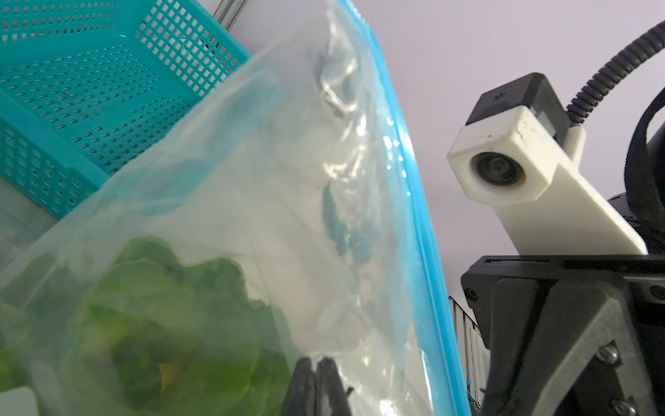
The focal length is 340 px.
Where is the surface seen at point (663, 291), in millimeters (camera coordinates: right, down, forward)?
(138, 32, 151)

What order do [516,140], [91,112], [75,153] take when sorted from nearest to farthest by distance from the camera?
[516,140] < [75,153] < [91,112]

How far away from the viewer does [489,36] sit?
57.4cm

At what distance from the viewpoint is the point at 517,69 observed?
0.582m

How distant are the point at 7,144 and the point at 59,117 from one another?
14.0 cm

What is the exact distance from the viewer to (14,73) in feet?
1.102

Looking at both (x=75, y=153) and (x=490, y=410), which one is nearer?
(x=490, y=410)

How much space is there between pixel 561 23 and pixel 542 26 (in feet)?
0.086

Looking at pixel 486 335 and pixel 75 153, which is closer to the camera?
pixel 486 335

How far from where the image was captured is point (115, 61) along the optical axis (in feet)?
1.461

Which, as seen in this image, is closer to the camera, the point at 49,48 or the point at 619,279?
the point at 619,279

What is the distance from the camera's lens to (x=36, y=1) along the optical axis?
335 mm

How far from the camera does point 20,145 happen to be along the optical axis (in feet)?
0.733

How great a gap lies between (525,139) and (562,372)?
8.5 centimetres

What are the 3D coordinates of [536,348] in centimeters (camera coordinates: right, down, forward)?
(8.4, 5.4, 15.0)

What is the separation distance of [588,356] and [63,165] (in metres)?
0.303

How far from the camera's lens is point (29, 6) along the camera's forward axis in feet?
1.091

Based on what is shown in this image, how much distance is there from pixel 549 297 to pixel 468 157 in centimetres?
6.9

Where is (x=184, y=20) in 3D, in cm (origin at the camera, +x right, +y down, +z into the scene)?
(-21.5, -25.5, 47.6)

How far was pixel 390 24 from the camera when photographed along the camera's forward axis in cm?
60.6

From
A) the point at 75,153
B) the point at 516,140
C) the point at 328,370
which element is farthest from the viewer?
the point at 75,153

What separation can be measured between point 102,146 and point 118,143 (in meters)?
0.018

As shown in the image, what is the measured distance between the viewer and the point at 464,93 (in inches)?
24.36
